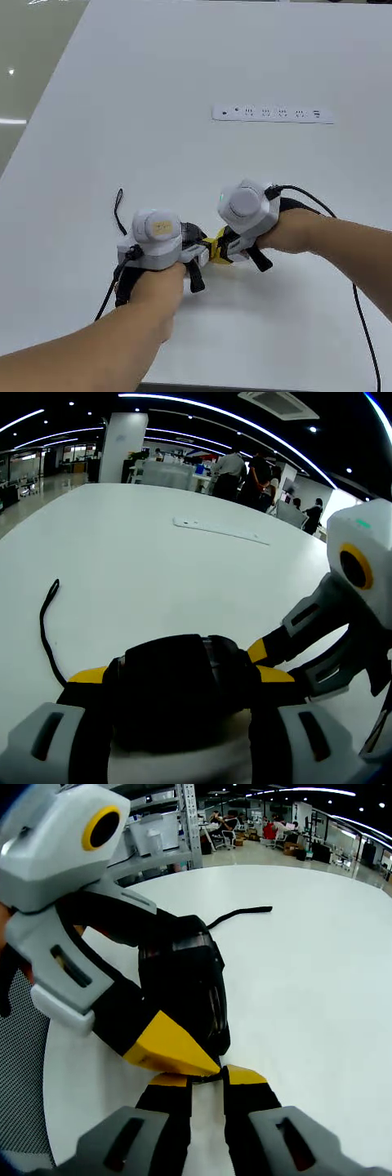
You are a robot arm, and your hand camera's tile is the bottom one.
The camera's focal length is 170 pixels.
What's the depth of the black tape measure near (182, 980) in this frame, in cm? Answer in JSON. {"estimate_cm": 8.3}
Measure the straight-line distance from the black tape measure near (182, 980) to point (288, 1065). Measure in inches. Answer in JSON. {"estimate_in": 4.1}
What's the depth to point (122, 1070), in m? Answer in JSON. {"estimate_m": 0.125}
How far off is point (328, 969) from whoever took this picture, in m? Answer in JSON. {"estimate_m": 0.155}
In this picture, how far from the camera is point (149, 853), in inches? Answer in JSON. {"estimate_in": 31.0}
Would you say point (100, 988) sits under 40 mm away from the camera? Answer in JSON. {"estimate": false}
